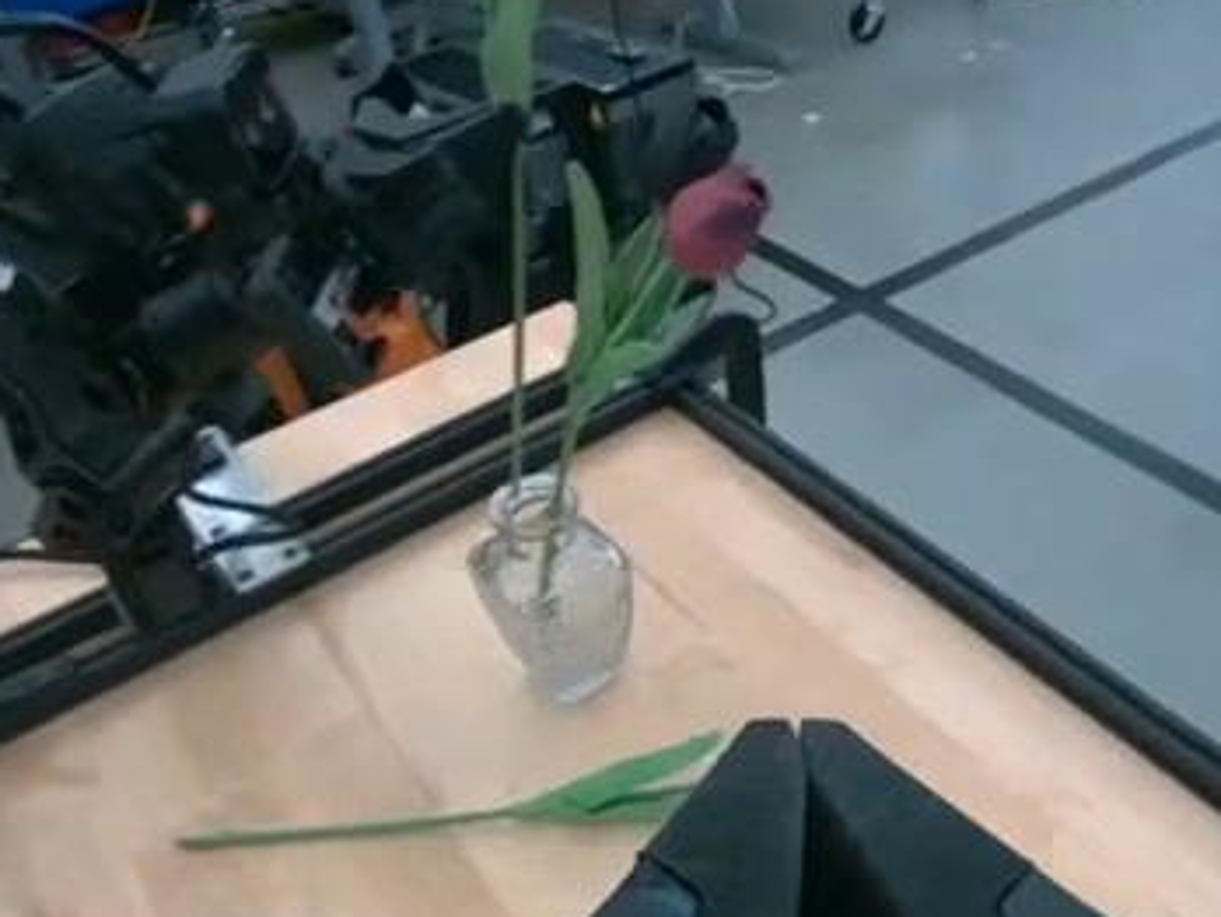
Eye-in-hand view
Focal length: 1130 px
**Question:** If a short strip of tape had to go all the way around its width, which is it less likely to reach around, the red tulip at (715, 211) or the vase at (554, 575)?
A: the vase
B: the red tulip
**Answer:** A

**Question:** Would a photo of the red tulip at (715, 211) taken from the same distance as one of the vase at (554, 575) show it smaller?
A: yes
B: no
**Answer:** A

